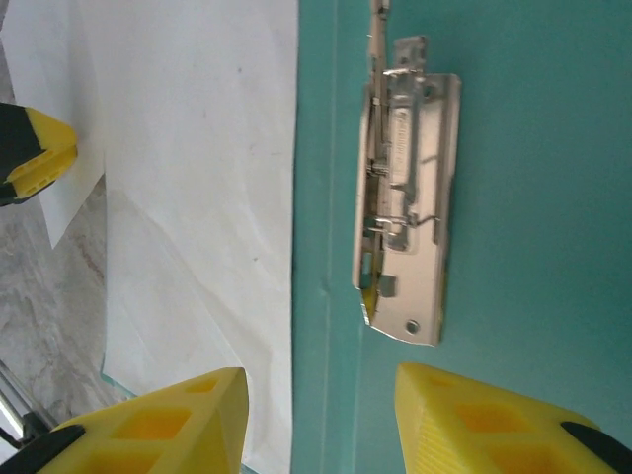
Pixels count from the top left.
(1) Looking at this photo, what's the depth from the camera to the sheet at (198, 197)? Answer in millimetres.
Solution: The camera is 233 millimetres from the sheet at (198, 197).
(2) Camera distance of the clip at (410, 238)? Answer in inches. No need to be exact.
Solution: It's roughly 6 inches from the lens.
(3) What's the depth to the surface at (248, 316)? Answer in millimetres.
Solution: The surface at (248, 316) sits about 210 millimetres away.
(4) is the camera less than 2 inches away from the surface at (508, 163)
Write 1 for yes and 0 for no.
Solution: 0
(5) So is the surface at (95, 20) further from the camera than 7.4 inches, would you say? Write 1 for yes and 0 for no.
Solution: 1
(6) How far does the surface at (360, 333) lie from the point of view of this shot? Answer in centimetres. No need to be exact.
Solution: It's about 17 centimetres away.
